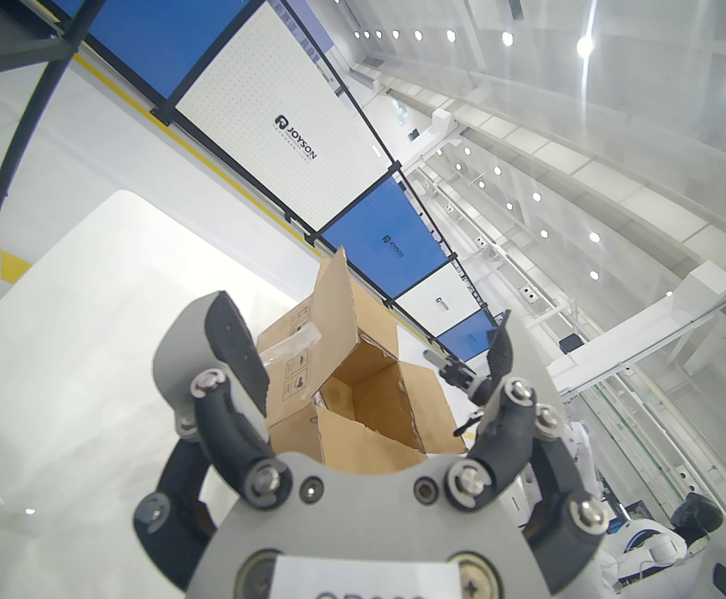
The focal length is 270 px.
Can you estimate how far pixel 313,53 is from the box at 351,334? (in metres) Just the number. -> 2.304
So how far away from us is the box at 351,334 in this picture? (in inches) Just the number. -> 13.6
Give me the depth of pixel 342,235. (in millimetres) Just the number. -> 2852
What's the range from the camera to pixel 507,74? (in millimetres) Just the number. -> 8007
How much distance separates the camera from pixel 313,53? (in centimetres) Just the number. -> 179.4
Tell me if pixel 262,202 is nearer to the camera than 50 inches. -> Nope
